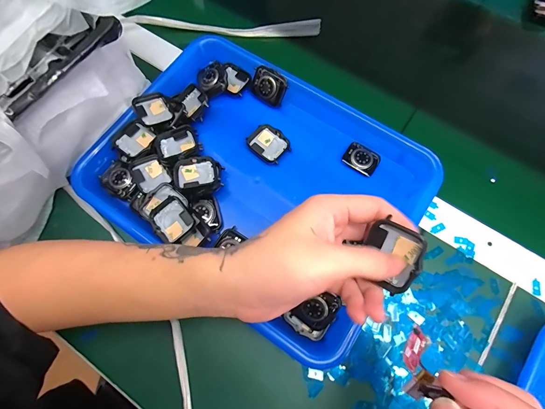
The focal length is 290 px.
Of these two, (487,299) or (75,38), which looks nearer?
(75,38)

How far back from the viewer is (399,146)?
1.069ft

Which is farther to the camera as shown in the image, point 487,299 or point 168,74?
point 168,74

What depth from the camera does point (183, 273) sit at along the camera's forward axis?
0.627 ft

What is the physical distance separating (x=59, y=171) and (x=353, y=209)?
0.991ft

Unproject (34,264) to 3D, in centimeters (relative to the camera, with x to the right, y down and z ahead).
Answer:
(-18.2, 4.6, 22.5)

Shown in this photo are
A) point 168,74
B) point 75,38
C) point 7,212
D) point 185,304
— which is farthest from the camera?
point 168,74

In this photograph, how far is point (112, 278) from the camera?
0.691ft

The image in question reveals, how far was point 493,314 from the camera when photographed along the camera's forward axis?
0.290 m

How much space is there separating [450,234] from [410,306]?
0.090 m

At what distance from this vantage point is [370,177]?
1.082ft

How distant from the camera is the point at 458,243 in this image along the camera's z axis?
0.311m

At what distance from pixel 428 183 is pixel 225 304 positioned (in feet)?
0.789

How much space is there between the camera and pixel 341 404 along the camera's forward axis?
272 millimetres

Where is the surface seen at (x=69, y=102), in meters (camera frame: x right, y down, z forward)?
(-0.175, -0.088, 0.253)

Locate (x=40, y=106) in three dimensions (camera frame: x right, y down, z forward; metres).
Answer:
(-0.199, -0.084, 0.251)

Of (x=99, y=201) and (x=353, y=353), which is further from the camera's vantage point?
(x=99, y=201)

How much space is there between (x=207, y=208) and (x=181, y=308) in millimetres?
133

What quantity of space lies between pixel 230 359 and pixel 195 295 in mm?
136

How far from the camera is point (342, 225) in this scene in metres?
0.214

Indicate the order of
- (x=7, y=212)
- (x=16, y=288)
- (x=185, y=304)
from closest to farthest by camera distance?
1. (x=185, y=304)
2. (x=16, y=288)
3. (x=7, y=212)

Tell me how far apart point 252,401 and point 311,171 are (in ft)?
0.792

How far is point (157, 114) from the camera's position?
0.335 meters
